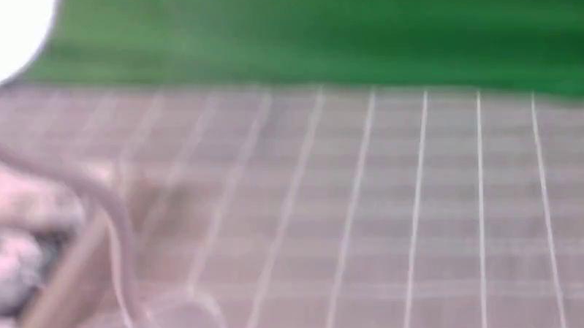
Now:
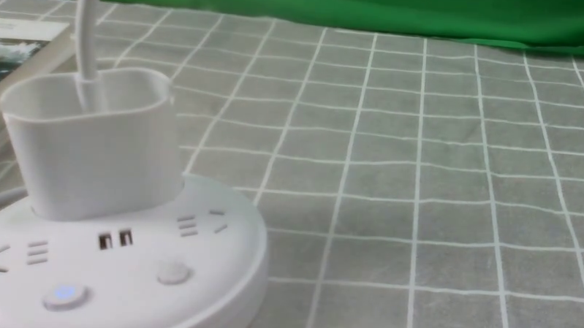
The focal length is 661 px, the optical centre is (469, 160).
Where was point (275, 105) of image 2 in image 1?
[330, 219]
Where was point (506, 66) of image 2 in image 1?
[569, 127]
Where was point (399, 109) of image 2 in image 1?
[458, 207]
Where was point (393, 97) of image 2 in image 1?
[450, 189]
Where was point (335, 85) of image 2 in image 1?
[390, 180]
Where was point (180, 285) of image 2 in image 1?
out of view
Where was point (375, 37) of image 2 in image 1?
[425, 104]
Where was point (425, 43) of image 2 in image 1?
[478, 103]
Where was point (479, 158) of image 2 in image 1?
[547, 271]
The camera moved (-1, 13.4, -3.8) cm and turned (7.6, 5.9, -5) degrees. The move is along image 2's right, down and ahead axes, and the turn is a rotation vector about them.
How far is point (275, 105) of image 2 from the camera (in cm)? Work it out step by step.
Same point in image 1: (330, 219)
Lens distortion: small
With the camera's turn undone = (330, 219) rotated by (-7.6, -5.9, 5) degrees = (245, 296)
Parallax in y = 296 − 105 = 191 px
Pixels from centre = 296 − 160 = 136 px
Depth = (focal length × move down − pixels from centre × move ahead) / parallax = (661 × 13.4 − 136 × (-3.8)) / 191 = (8857.4 − (-516.8)) / 191 = 9374.2 / 191 = 49.1 cm
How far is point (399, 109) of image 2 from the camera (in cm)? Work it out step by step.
Same point in image 1: (458, 207)
Lens distortion: small
With the camera's turn undone = (458, 207) rotated by (-7.6, -5.9, 5) degrees = (381, 293)
Parallax in y = 293 − 109 = 184 px
Pixels from centre = 293 − 160 = 133 px
Depth = (focal length × move down − pixels from centre × move ahead) / parallax = (661 × 13.4 − 133 × (-3.8)) / 184 = (8857.4 − (-505.4)) / 184 = 9362.8 / 184 = 50.9 cm
